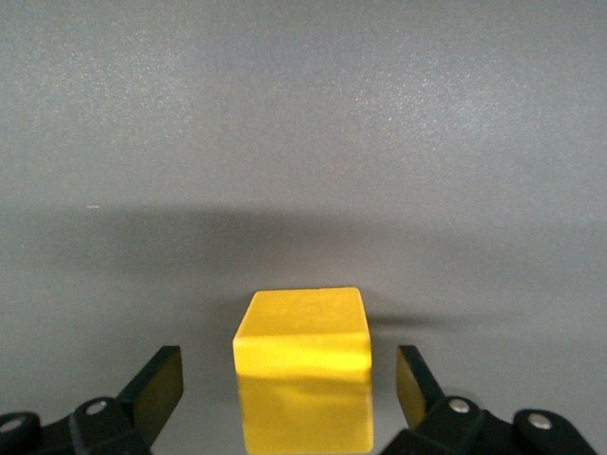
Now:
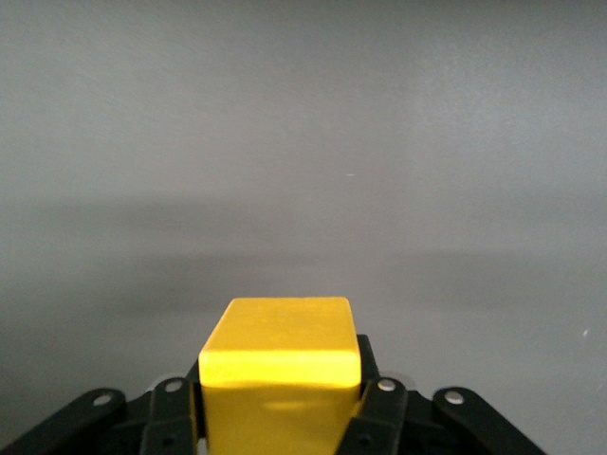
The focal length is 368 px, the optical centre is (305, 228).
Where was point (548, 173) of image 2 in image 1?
[482, 223]
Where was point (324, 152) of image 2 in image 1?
[37, 157]
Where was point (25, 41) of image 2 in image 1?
out of view
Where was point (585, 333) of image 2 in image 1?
out of view
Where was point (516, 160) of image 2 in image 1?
[415, 193]
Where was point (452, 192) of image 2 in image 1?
[290, 250]
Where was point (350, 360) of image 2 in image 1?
moved
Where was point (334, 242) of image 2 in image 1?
[69, 330]
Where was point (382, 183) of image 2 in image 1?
[151, 224]
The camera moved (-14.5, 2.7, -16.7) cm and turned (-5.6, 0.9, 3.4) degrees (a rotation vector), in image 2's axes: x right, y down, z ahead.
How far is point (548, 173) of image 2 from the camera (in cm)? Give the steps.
Match in image 1: (482, 223)
Lens distortion: small
Corrected for the turn = (482, 223) rotated by (5.6, -0.9, -3.4) degrees = (475, 177)
Shift in x = 475 - 548 = -73 px
Pixels from centre = 475 - 305 = 170 px
Depth = (focal length * move right - pixels from centre * move ahead) / shift = (368 * (-14.5) - 170 * (-16.7)) / (-73) = (-5336 - (-2839)) / (-73) = -2497 / (-73) = 34.2 cm
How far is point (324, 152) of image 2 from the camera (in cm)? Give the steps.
Match in image 1: (37, 157)
Lens distortion: small
Corrected for the turn = (37, 157) rotated by (5.6, -0.9, -3.4) degrees = (17, 135)
Shift in x = 17 - 324 = -307 px
Pixels from centre = 17 - 305 = -288 px
Depth = (focal length * move right - pixels from centre * move ahead) / shift = (368 * (-14.5) - (-288) * (-16.7)) / (-307) = (-5336 - 4809.6) / (-307) = -10145.6 / (-307) = 33.0 cm
